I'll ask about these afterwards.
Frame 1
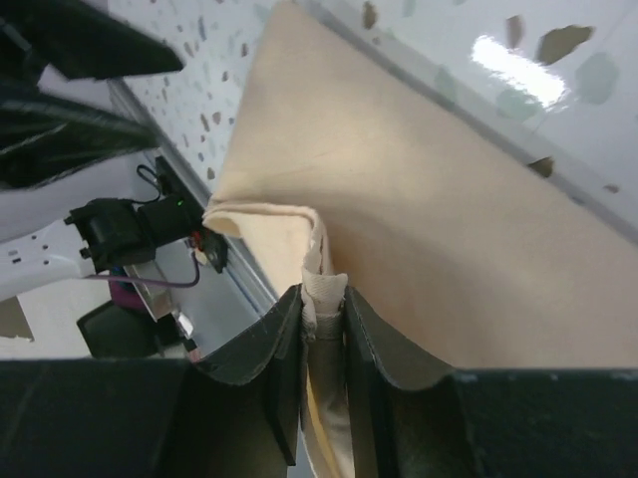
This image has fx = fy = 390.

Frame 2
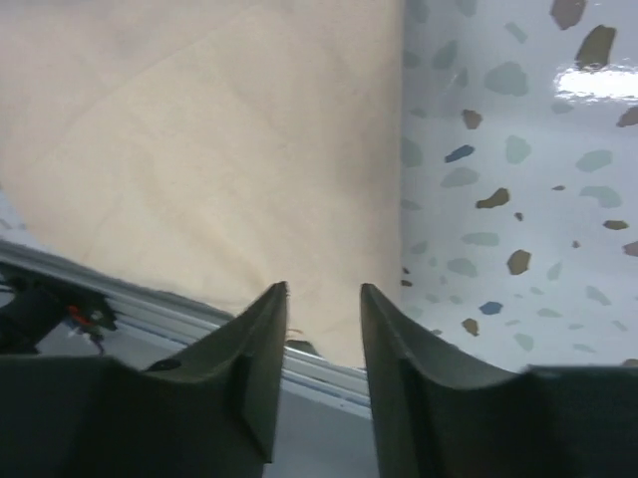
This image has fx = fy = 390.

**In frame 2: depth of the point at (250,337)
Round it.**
9 centimeters.

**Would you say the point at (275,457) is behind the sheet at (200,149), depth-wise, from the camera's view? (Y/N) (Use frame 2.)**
Y.

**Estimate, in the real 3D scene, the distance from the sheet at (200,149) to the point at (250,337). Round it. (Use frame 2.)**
14 centimeters.

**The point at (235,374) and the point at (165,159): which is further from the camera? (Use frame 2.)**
The point at (165,159).

